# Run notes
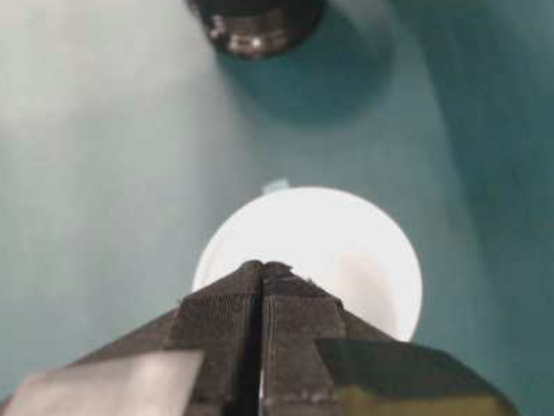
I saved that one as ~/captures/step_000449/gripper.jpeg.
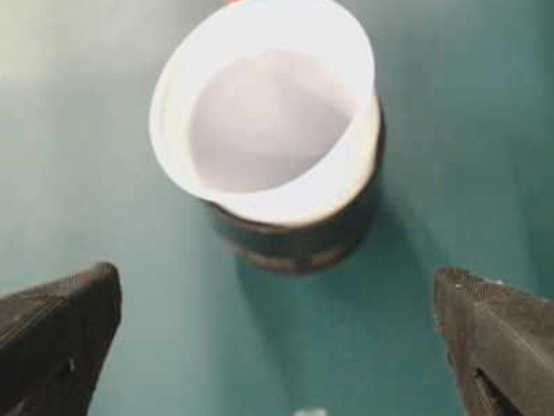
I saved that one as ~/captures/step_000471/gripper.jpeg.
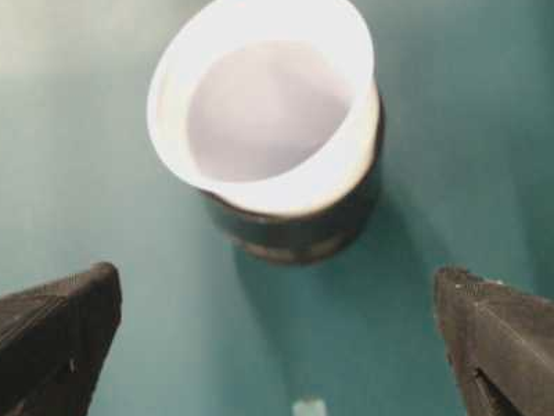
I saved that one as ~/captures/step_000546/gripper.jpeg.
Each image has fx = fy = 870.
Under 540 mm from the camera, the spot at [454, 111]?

Yes.

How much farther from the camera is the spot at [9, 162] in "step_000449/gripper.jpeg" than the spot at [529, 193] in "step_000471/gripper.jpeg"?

84 mm.

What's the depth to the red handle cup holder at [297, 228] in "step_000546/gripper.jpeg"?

~302 mm.

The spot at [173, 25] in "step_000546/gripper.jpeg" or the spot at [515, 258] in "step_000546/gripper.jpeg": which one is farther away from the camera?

The spot at [173, 25] in "step_000546/gripper.jpeg".

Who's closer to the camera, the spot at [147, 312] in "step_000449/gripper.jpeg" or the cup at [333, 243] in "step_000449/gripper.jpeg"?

The cup at [333, 243] in "step_000449/gripper.jpeg".

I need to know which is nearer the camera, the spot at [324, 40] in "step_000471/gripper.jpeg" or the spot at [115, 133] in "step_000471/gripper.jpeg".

The spot at [324, 40] in "step_000471/gripper.jpeg".

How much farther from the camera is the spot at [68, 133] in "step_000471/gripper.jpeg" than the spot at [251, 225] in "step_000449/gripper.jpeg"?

66 mm.

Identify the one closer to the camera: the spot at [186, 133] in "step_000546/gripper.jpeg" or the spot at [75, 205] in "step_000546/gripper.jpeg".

The spot at [186, 133] in "step_000546/gripper.jpeg".

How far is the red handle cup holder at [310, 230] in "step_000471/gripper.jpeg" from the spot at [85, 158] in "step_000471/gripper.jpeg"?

~125 mm.

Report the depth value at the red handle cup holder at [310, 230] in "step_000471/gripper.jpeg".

~304 mm.

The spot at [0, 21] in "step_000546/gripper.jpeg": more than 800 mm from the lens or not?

No.

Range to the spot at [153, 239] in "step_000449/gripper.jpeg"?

~396 mm.

